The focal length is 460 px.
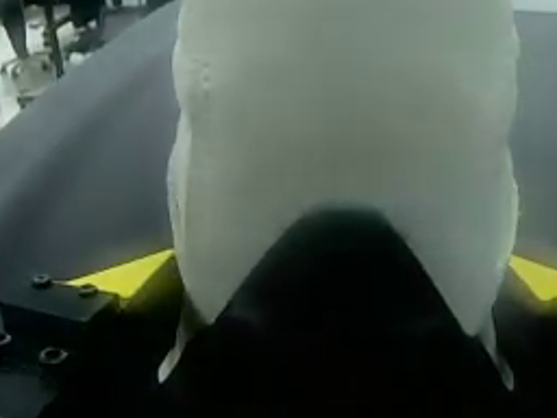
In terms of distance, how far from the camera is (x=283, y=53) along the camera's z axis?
0.216ft

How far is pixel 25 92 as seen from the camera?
2.30 meters

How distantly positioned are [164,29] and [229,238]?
40.7 centimetres

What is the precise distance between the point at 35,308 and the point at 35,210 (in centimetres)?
12.9

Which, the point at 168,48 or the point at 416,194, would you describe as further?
the point at 168,48

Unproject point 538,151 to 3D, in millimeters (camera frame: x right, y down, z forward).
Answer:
(126, -23, 197)

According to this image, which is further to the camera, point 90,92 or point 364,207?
point 90,92

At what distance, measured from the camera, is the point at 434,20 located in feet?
0.20

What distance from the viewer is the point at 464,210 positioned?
0.07 metres

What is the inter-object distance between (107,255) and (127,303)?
81 millimetres

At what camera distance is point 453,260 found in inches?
3.10

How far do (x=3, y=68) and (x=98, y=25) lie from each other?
131.8cm

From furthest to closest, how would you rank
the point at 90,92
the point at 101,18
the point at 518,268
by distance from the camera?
the point at 101,18 → the point at 90,92 → the point at 518,268

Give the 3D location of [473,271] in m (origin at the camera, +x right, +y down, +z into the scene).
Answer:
(0.036, 0.013, 0.081)

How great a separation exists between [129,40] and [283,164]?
15.45 inches

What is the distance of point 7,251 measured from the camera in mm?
164

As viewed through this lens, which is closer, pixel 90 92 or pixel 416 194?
pixel 416 194

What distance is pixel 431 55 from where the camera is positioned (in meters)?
0.06

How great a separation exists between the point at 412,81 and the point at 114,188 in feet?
0.54

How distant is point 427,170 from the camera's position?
7.0 centimetres

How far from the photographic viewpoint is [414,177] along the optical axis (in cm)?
7.0

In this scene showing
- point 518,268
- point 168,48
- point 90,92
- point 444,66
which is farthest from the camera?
point 168,48

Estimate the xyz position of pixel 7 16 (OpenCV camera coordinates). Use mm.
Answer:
(-1671, -1016, 2233)
